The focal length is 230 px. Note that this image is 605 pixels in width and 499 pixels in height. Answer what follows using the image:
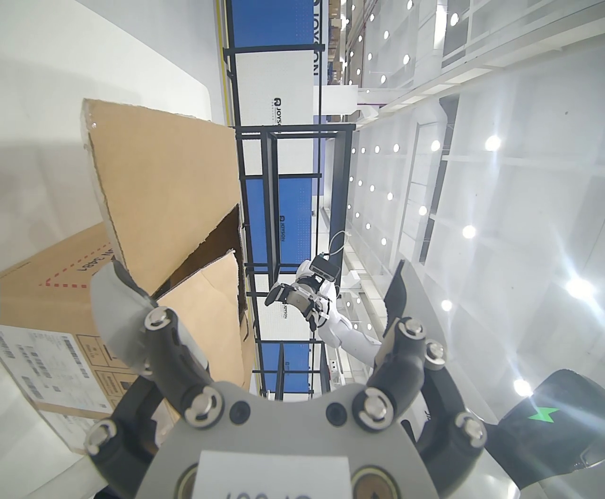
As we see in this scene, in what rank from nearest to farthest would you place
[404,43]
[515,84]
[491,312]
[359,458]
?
[359,458] < [515,84] < [491,312] < [404,43]

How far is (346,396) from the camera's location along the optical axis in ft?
0.20

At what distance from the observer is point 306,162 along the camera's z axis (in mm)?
3041

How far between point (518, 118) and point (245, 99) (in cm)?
417.9

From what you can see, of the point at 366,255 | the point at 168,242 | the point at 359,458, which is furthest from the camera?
the point at 366,255

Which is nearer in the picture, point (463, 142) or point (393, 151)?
point (463, 142)

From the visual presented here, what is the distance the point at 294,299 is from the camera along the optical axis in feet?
1.80

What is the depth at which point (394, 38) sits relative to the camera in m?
4.71

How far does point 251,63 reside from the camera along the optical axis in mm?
2596

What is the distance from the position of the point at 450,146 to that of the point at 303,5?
374.1 cm

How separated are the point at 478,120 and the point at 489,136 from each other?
378 millimetres

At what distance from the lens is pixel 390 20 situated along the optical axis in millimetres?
4663

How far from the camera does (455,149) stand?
13.966 ft

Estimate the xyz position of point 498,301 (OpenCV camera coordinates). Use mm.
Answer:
(3730, 852, 3829)

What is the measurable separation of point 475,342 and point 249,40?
612.0 centimetres

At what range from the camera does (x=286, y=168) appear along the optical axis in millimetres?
3082

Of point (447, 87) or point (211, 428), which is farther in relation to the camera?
point (447, 87)

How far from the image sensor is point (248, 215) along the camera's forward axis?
10.856 feet

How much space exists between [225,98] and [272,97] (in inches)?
22.76

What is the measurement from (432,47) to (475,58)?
1049 mm

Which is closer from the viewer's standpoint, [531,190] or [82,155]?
[82,155]

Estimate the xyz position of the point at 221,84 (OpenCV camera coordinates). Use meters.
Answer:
(-0.784, -1.960, 2.541)

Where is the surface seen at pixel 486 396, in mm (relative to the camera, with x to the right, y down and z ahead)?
(3721, 2690, 3951)
